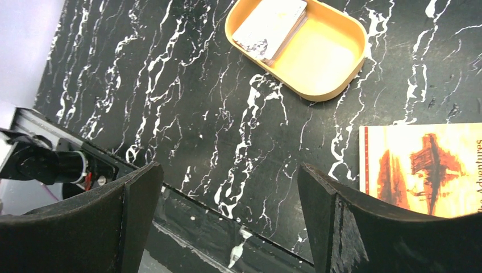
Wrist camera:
**Question:** my fingertips and the orange tray located at [318, 62], less than 10 centimetres apart? Return a boolean.
**Answer:** False

**Question:** How big is the sideways gap from the hand to the book located at [420, 159], and which way? Use cm.
**Answer:** Something like 19.8 centimetres to the right.

**Question:** What's the camera's distance to the book located at [420, 159]? Use cm.
**Answer:** Maybe 25.7 centimetres.

